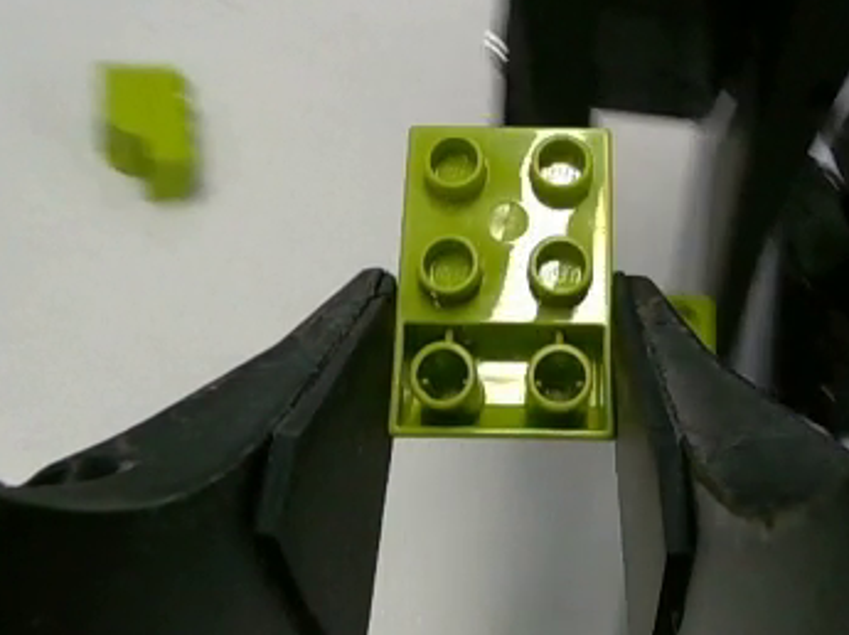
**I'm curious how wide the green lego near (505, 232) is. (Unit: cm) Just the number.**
3.1

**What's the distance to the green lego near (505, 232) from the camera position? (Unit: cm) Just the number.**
14.7

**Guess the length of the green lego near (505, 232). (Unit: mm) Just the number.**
46

